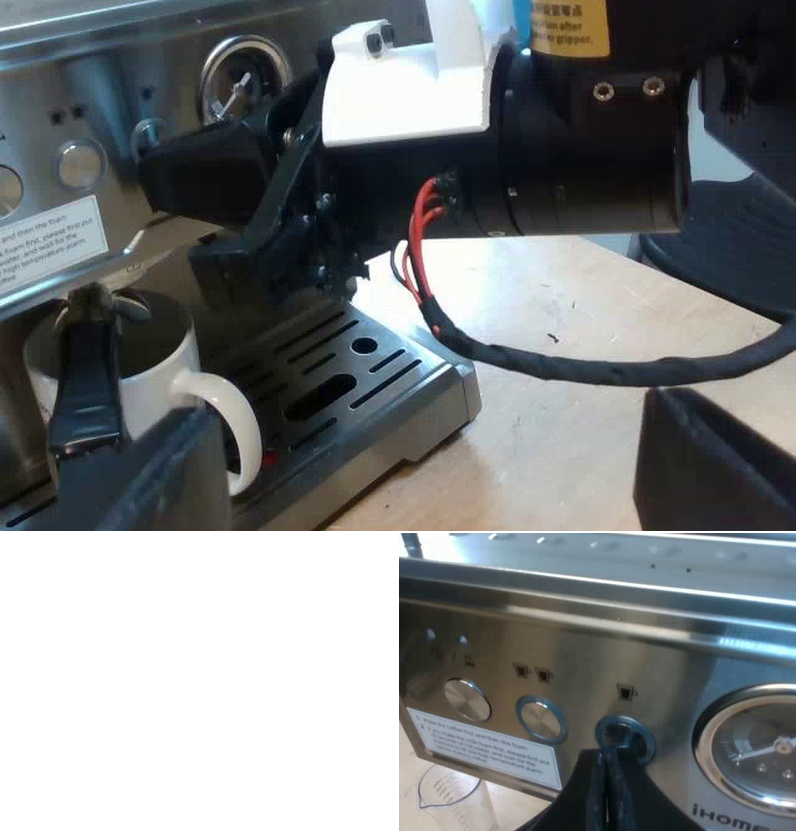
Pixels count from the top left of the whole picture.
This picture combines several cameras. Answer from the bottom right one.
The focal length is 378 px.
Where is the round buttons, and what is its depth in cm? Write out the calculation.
Position in the image: (467, 699)
Edge pixels: (448, 680), (487, 719)
Size in the image = √((487 - 448)² + (719 - 680)²) = 55 px
Physical size ≈ 2.0 cm
Distance from the camera = focal length · physical size / size in the image = 378 · 2.0 / 55 = 13.7 cm
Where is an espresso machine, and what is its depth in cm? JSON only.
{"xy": [647, 676], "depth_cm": 10.4}
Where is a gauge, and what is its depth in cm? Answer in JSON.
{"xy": [762, 750], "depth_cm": 10.6}
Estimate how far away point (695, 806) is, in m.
0.127
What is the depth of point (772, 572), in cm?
9.3
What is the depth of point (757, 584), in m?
0.089
